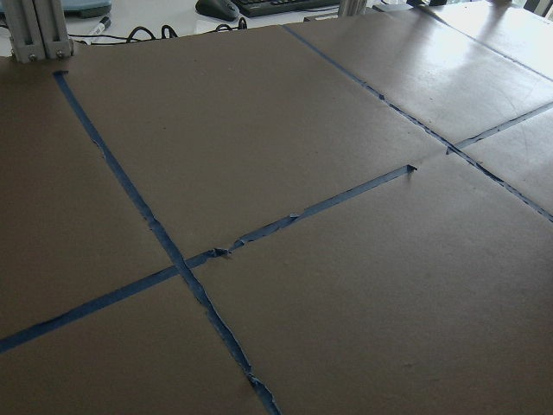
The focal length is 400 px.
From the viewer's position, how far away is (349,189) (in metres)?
0.443

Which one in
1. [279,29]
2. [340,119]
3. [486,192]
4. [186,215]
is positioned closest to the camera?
[186,215]

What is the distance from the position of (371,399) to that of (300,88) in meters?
0.433

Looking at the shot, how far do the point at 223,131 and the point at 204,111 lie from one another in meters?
0.048

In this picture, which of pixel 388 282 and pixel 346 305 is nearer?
pixel 346 305

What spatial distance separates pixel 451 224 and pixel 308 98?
26.2cm

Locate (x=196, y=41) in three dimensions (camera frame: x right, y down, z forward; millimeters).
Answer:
(-127, -265, 635)

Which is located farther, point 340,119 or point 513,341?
point 340,119

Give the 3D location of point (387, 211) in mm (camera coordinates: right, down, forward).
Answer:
(117, 2, 427)

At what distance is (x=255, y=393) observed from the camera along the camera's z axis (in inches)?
10.85

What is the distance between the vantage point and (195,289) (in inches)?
12.81

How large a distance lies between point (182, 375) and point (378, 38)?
708 mm

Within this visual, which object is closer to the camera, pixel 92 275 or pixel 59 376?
pixel 59 376

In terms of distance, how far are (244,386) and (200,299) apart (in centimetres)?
7.6

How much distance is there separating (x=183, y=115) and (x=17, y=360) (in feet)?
1.043

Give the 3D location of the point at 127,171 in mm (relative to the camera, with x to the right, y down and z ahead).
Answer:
(-152, -39, 409)

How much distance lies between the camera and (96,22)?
814mm

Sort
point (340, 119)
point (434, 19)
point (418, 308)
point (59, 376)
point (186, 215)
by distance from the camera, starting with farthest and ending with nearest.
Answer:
point (434, 19) > point (340, 119) > point (186, 215) > point (418, 308) > point (59, 376)

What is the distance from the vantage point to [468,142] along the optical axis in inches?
21.74

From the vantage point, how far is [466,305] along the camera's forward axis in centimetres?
35.6

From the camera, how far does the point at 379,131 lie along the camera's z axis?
0.535 metres

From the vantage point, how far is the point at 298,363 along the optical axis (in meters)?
0.295

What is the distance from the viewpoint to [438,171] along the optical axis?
0.492 m
